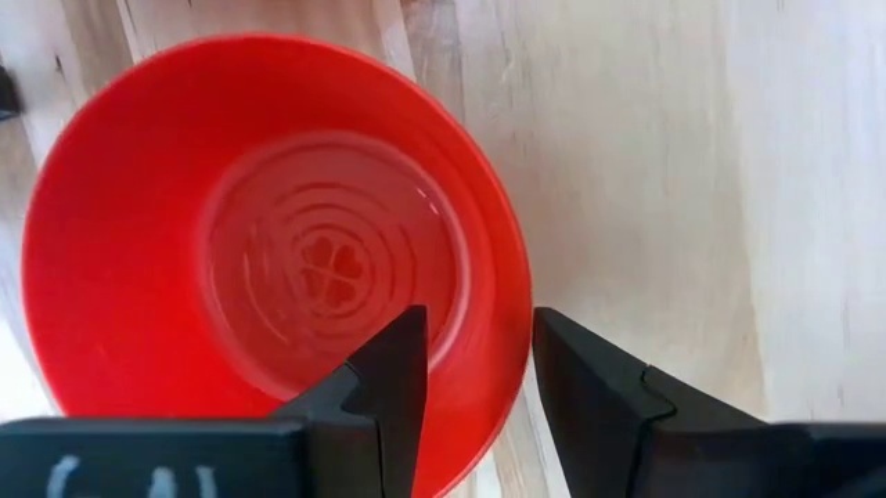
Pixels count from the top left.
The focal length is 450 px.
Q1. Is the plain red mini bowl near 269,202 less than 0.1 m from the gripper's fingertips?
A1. Yep

